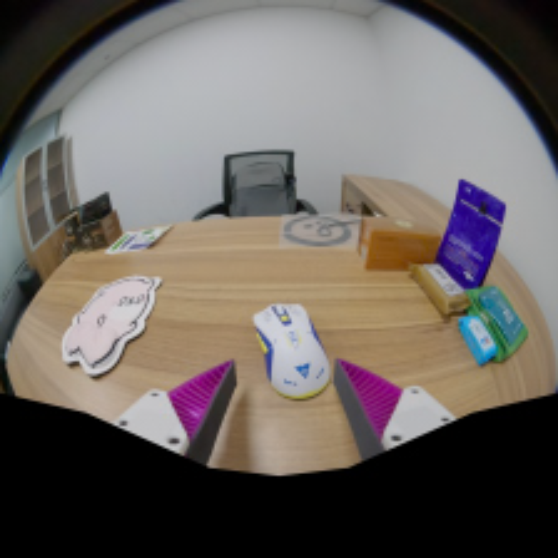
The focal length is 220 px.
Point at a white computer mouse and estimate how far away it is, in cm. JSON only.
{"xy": [297, 362], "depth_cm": 19.2}
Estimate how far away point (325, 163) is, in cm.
140.9
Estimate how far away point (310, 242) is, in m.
0.442
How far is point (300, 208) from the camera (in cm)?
109.5
